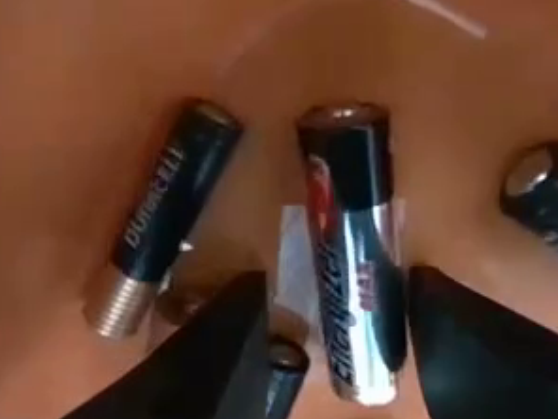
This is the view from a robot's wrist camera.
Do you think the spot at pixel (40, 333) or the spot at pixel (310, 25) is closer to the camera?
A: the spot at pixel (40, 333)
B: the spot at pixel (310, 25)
B
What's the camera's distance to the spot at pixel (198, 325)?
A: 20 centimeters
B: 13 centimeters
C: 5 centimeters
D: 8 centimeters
D
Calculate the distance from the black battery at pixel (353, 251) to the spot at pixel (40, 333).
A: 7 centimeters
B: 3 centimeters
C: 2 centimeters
A
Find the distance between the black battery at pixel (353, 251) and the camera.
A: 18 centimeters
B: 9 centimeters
B
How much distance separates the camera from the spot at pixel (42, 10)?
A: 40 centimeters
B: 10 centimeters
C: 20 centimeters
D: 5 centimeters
B
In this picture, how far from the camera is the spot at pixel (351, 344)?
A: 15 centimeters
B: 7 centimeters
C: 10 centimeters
C
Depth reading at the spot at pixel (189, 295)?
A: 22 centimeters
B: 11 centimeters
B
